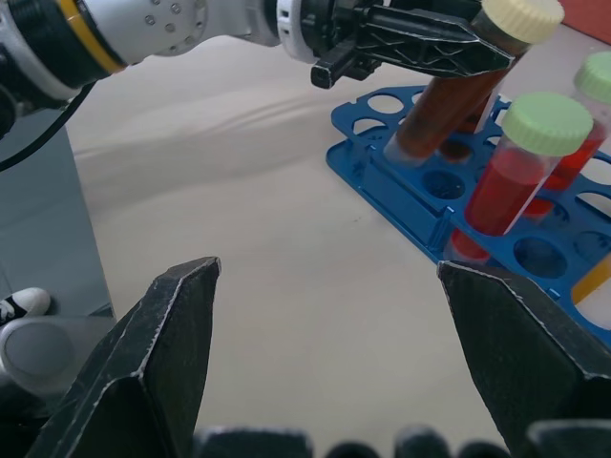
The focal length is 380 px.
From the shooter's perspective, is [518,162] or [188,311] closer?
[188,311]

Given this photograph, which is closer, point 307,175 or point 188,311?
point 188,311

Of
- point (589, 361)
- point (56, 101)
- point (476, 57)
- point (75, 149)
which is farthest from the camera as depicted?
point (75, 149)

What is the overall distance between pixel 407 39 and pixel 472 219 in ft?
0.346

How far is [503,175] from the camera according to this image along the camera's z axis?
0.614 feet

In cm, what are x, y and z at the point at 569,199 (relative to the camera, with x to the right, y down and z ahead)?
(16.7, -1.8, 23.4)

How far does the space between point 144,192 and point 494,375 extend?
272 mm

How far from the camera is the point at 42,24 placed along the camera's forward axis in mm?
201

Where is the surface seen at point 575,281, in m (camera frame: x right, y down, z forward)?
(0.149, 0.028, 0.204)

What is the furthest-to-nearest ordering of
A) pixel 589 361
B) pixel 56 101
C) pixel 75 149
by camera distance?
1. pixel 75 149
2. pixel 56 101
3. pixel 589 361

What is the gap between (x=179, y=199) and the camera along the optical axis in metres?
0.284

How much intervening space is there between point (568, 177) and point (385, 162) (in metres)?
0.111

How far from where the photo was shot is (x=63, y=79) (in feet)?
0.735

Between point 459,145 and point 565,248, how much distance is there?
0.093m

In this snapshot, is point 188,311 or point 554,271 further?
point 554,271

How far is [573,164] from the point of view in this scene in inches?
8.71

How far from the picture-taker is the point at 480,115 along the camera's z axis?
25.4 cm

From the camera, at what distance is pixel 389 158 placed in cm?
25.4

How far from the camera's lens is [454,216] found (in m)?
0.225

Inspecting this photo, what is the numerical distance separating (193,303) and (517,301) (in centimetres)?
6.3

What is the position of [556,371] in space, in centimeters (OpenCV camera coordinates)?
(4.1, 2.3, 6.1)

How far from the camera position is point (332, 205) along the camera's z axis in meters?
0.286

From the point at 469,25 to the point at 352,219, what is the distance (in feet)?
0.472
